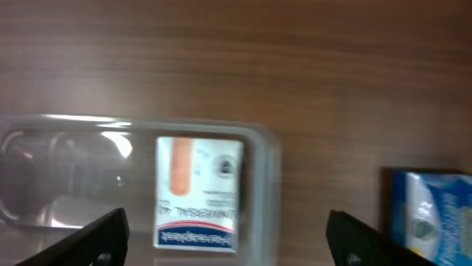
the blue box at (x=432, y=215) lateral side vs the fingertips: right
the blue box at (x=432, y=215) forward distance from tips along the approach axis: 0.11m
